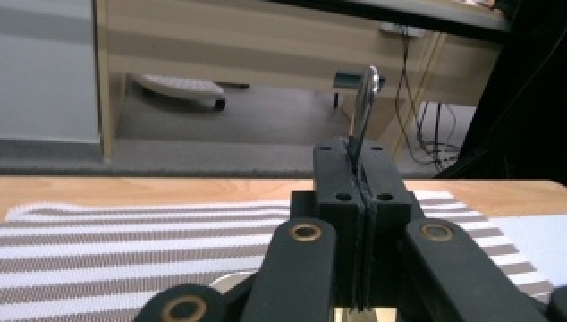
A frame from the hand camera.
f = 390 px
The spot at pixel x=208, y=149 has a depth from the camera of 1.517 m.
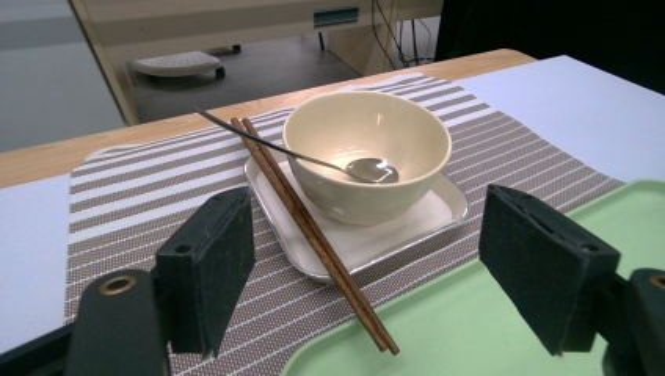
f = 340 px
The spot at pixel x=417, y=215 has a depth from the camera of 0.272 m.
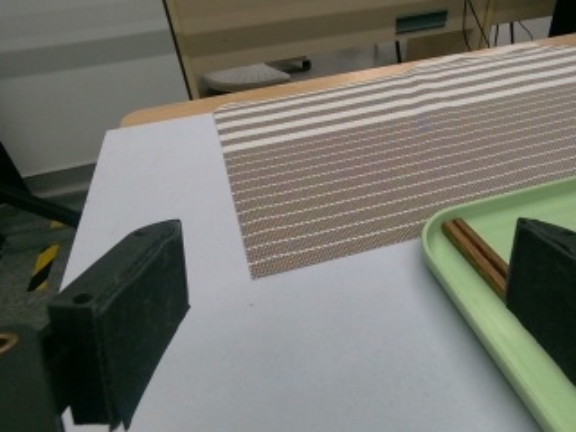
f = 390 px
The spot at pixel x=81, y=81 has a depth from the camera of 1.267 m.
